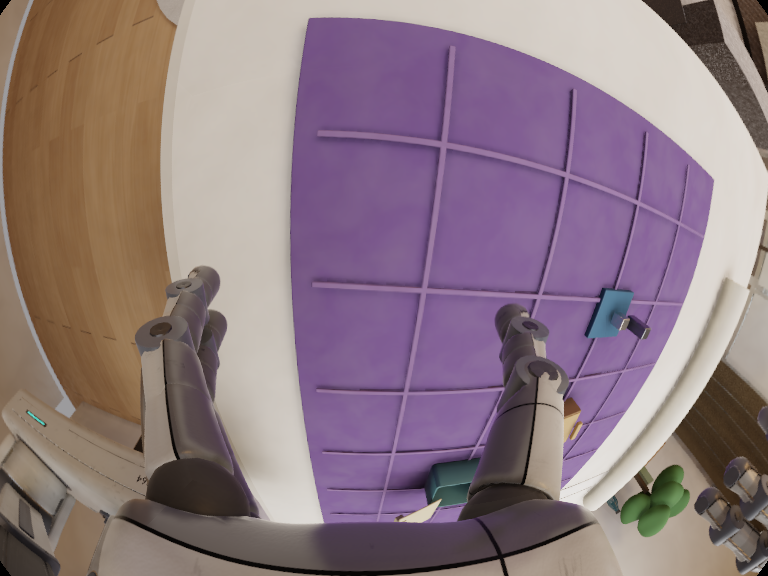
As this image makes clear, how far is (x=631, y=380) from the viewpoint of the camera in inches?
15.85

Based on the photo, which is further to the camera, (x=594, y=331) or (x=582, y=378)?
(x=582, y=378)

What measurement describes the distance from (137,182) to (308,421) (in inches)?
48.33

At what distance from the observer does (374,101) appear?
0.21m

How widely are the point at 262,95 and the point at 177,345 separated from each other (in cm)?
24.9

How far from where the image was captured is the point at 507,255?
0.27 metres

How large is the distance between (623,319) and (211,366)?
43.0cm

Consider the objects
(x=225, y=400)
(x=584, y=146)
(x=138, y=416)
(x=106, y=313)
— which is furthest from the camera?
(x=138, y=416)

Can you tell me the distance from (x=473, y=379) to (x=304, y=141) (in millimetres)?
330

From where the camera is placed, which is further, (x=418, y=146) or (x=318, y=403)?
(x=318, y=403)

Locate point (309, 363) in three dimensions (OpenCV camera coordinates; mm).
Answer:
(-86, 87, 311)

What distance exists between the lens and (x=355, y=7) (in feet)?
0.57

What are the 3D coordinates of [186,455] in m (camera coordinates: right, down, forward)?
(-0.033, 0.028, 0.034)

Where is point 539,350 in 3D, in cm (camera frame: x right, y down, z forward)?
(6.0, 2.4, 9.6)

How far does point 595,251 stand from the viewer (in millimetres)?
280

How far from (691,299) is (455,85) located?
2.163 feet

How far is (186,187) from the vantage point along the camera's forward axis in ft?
0.76

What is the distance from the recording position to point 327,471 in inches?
16.18

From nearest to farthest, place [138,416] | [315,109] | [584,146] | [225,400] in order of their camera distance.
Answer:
1. [315,109]
2. [584,146]
3. [225,400]
4. [138,416]

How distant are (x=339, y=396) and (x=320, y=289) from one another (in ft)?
0.48

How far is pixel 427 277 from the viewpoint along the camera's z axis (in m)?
0.27

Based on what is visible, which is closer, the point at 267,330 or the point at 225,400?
the point at 267,330

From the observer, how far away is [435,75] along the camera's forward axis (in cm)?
20.0
